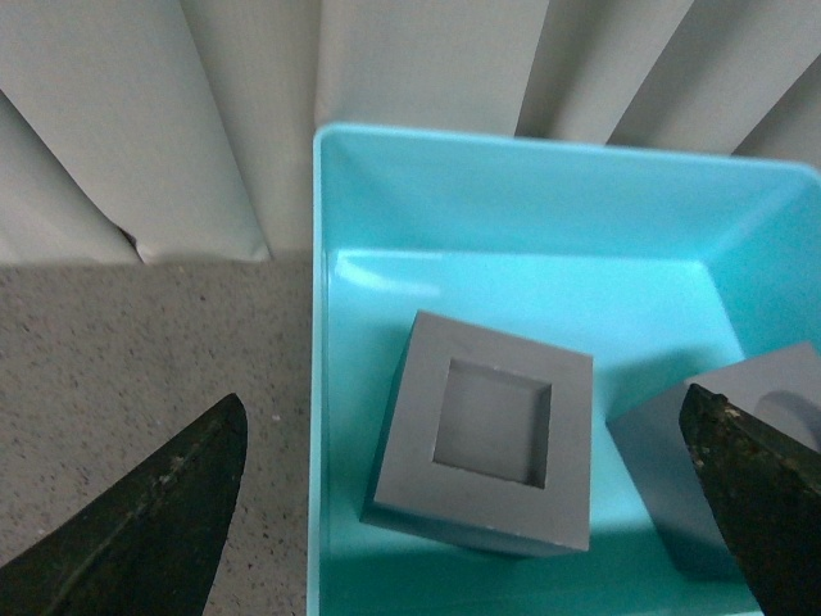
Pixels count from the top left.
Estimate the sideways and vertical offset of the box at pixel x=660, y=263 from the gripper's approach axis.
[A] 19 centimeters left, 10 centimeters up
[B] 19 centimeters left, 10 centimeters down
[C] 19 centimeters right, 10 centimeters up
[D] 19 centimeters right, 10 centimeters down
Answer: D
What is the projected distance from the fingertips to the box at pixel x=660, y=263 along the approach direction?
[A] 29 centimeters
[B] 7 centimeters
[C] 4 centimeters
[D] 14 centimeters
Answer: A
